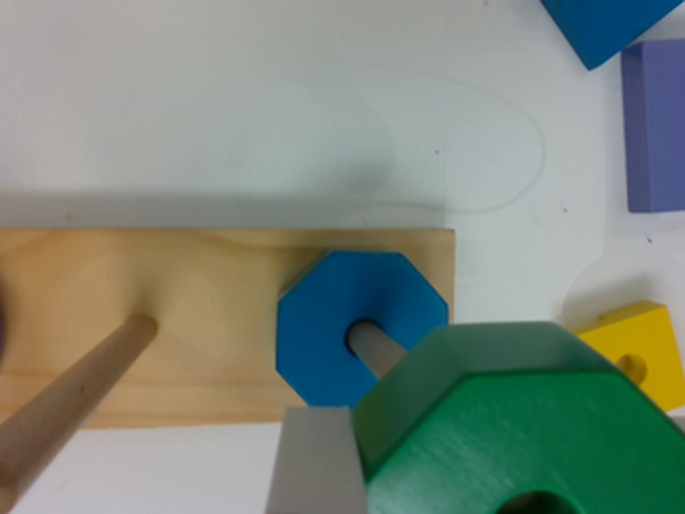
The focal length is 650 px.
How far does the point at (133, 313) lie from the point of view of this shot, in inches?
~11.5 in
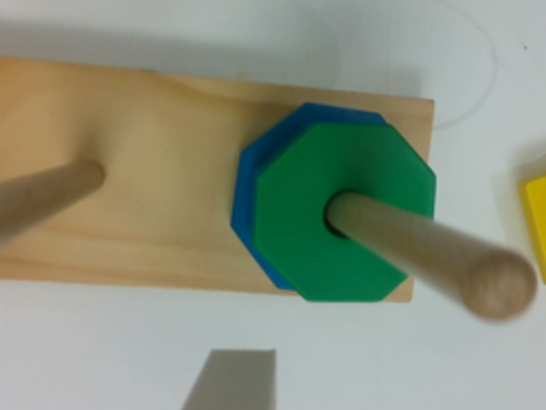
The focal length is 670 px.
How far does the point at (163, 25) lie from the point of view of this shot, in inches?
~11.5 in
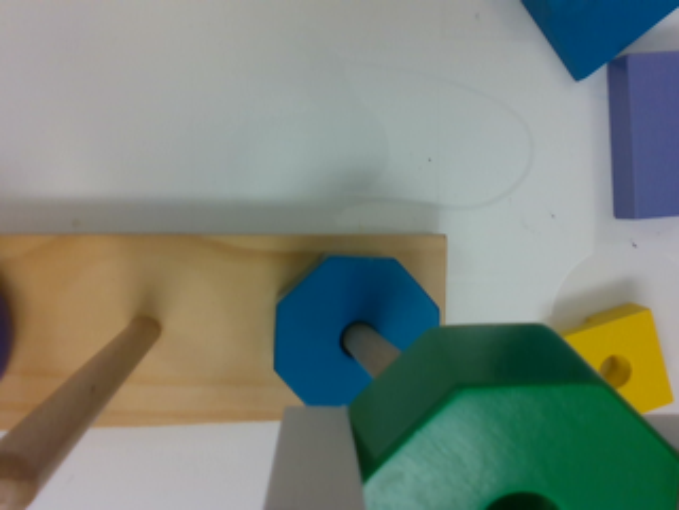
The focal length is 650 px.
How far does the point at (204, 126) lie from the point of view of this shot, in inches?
~12.3 in
